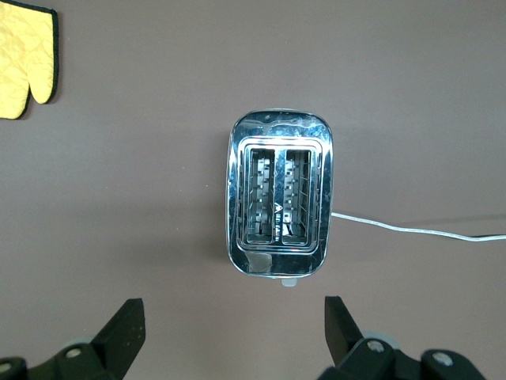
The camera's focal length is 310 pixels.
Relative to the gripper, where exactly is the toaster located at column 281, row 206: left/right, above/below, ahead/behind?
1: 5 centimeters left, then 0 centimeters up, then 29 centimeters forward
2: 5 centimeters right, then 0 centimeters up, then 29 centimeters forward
2: 5 centimeters right, then 0 centimeters up, then 29 centimeters forward
